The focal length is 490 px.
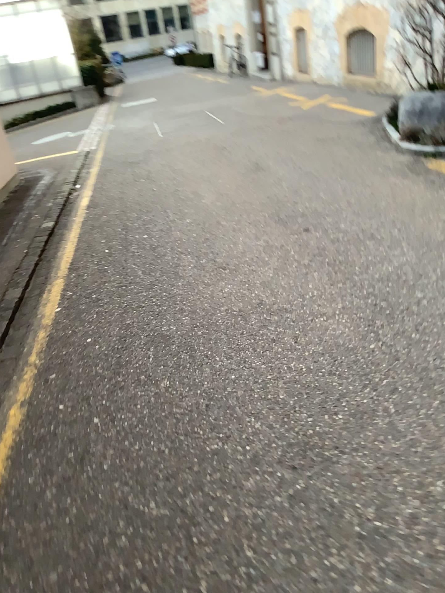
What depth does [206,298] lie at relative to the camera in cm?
293

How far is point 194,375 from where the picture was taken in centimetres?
227

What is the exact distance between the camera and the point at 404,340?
220 centimetres

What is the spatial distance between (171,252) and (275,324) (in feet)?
4.68

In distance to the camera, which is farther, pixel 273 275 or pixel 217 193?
pixel 217 193

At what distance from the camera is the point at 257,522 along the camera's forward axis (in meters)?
1.53

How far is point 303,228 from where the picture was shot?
3.63m

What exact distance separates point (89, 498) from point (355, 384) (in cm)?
110

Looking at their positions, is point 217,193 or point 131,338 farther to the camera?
point 217,193

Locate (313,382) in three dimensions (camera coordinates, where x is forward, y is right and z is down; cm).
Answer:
(207, 38, 36)

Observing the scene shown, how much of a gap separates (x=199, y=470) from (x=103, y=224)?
333 cm

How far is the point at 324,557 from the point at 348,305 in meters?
1.41

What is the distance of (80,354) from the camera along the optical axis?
2618 mm

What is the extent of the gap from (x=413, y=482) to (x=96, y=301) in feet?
7.32

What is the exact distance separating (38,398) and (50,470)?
0.52 m

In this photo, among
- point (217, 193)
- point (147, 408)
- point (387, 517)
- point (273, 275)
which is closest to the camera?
point (387, 517)

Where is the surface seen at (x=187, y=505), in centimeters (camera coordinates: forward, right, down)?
(163, -12, 69)

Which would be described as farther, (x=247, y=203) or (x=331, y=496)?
(x=247, y=203)

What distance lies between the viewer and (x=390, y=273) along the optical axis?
9.11 ft

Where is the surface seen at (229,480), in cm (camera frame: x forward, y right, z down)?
(169, 2, 63)

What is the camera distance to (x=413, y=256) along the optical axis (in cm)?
290

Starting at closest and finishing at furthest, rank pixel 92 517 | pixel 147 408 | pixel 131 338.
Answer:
pixel 92 517, pixel 147 408, pixel 131 338

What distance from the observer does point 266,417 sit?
6.35 ft
